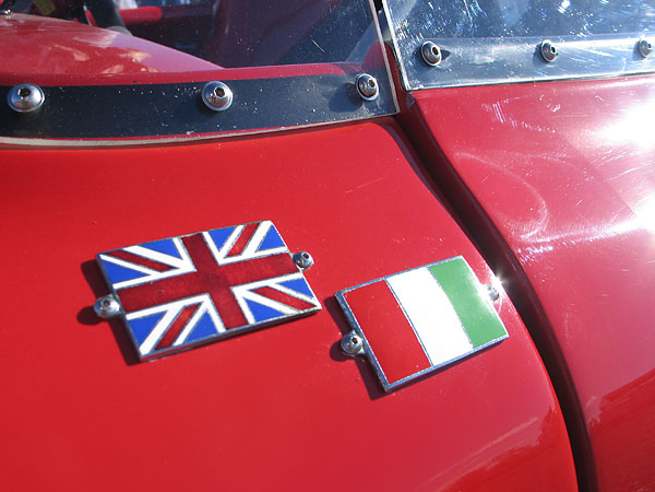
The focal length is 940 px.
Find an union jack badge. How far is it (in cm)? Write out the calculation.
Pixel: (205, 287)
Endpoints: (96, 302), (312, 262)
Size in the image = sqrt((312 - 96)**2 + (302 - 262)**2) = 220 px
Real size ~ 5.8 cm
Distance = focal length * real size / size in the image = 940 * 5.8 / 220 = 24.8 cm
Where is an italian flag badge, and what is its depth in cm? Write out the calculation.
Pixel: (421, 318)
Endpoints: (354, 331), (493, 307)
Size in the image = sqrt((493 - 354)**2 + (331 - 307)**2) = 141 px
Real size ~ 4.1 cm
Distance = focal length * real size / size in the image = 940 * 4.1 / 141 = 27.3 cm
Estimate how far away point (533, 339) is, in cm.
29.4
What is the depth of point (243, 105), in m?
0.298
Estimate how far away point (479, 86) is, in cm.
34.5
